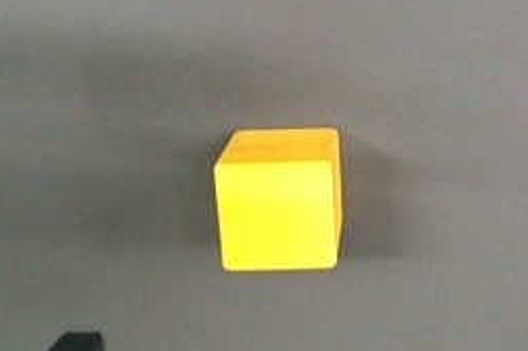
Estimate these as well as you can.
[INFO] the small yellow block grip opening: 0.05 m
